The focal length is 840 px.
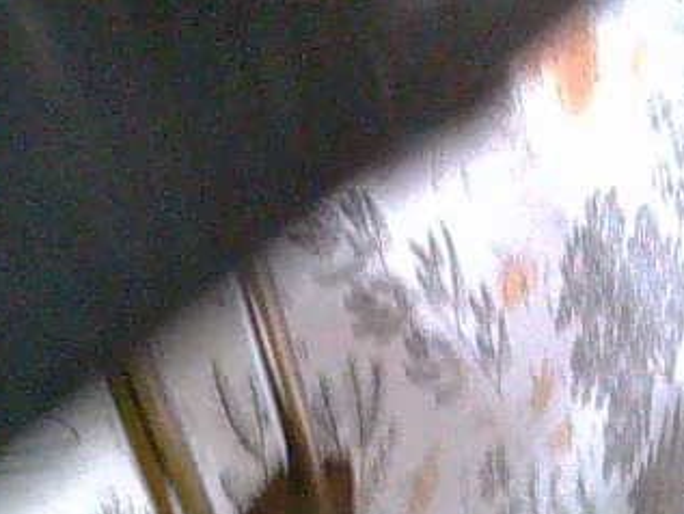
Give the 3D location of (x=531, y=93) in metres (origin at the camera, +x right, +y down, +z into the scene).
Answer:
(0.051, -0.044, 0.231)

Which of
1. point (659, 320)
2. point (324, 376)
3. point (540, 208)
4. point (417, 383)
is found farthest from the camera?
point (659, 320)

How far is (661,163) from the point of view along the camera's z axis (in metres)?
0.328

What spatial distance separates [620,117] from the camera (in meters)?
0.286

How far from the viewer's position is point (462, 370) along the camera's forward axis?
0.222m

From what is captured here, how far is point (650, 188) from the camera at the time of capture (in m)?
0.322

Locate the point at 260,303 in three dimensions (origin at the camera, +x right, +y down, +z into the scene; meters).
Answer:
(-0.015, 0.009, 0.154)

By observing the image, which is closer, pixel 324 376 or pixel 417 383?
pixel 324 376

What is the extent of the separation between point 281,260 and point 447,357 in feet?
0.239

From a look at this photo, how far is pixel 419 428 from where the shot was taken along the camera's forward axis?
0.208 m

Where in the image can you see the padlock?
(180, 510)

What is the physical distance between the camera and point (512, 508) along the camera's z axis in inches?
10.32

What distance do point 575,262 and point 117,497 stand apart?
0.182m

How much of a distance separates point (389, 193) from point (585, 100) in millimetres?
106

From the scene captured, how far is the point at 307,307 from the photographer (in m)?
0.166

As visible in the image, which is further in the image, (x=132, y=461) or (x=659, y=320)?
(x=659, y=320)

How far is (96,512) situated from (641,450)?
29.2 cm

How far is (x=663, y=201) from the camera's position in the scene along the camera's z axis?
33.8 cm
